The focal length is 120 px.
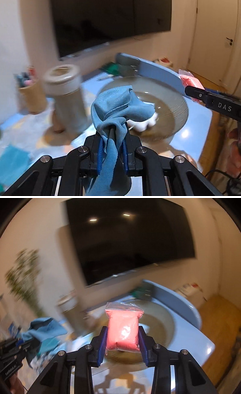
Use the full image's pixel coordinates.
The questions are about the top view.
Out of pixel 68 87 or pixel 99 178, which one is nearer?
pixel 99 178

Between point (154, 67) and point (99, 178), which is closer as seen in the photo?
point (99, 178)

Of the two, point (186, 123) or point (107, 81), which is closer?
point (186, 123)

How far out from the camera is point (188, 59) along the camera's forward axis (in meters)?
2.390

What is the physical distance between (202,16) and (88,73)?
7.919 feet

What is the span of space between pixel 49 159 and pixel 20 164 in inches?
11.07

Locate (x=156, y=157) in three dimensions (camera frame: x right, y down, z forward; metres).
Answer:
(0.024, 0.039, 0.073)

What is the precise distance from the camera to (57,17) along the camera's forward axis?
0.904 ft

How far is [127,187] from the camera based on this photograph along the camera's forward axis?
8.9 cm

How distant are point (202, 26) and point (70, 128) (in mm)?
2649

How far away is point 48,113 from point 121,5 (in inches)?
20.57

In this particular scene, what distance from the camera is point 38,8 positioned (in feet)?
0.880

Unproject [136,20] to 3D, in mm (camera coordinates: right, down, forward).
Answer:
(85, -389, 535)

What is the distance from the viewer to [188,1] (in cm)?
123.2

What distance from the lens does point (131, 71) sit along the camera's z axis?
0.509 meters

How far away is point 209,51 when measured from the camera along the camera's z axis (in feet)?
6.253

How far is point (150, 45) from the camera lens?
0.966 m
